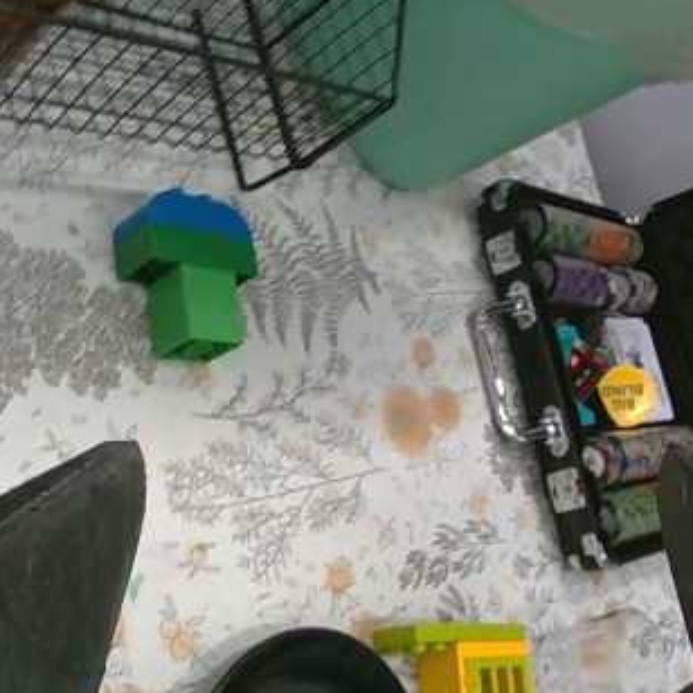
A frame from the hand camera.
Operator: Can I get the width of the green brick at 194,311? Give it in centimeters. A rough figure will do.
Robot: 4 centimeters.
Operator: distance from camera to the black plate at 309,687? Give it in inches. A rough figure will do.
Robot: 17 inches.
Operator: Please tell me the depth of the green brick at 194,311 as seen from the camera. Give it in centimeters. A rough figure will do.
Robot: 42 centimeters.
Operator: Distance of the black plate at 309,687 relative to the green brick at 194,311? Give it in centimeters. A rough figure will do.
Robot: 19 centimeters.
